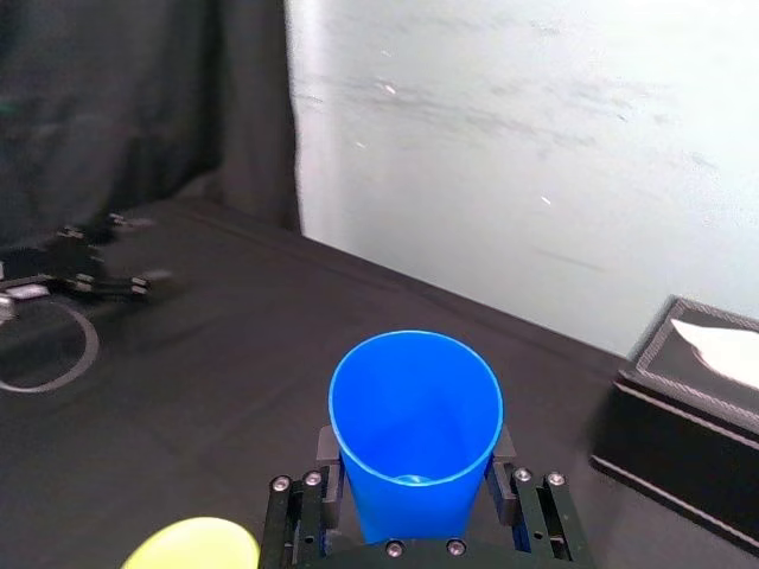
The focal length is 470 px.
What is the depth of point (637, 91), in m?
0.589
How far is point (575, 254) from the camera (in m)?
0.735
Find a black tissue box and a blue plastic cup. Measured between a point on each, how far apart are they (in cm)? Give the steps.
Black tissue box: pixel (678, 427), depth ≈ 29.6 cm
Blue plastic cup: pixel (415, 397), depth ≈ 18.6 cm
Difference in the image plane ≈ 18.1 cm
Depth difference = 29.6 − 18.6 = 11.0 cm
Straight-line distance = √(difference in the image plane² + depth difference²) = √(18.1² + 11.0²) = 21.2 cm
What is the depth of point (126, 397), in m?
0.436
